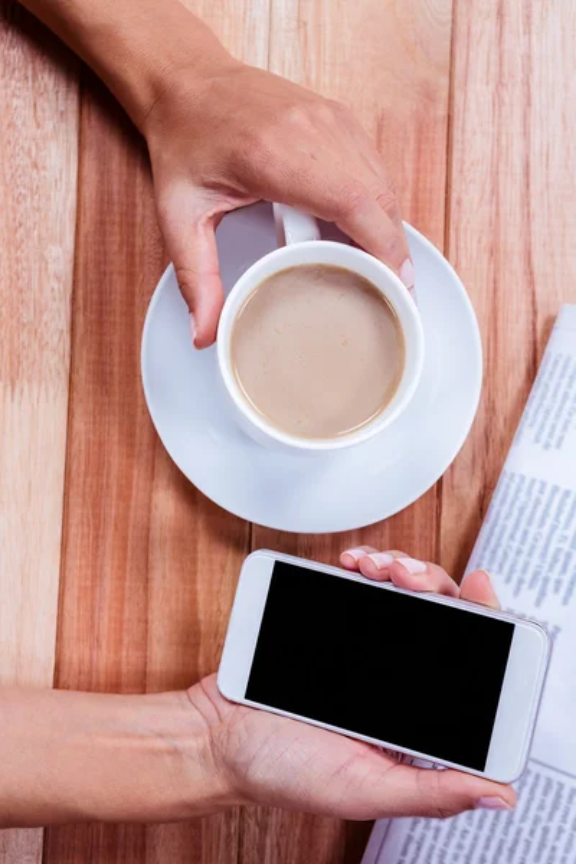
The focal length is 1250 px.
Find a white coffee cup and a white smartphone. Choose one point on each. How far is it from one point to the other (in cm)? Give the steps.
White coffee cup: at (336, 257), depth: about 52.9 cm
White smartphone: at (385, 663), depth: about 53.8 cm
Gap across the image: about 17.5 cm
Depth gap = 53.8 - 52.9 = 0.9 cm
Straight-line distance = sqrt(gap across the image^2 + depth gap^2) = sqrt(17.5^2 + 0.9^2) = 17.5 cm
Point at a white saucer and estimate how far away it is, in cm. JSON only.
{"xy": [311, 475], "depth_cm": 57.5}
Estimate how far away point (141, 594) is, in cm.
60.3
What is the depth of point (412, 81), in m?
0.616
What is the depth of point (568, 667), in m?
0.591
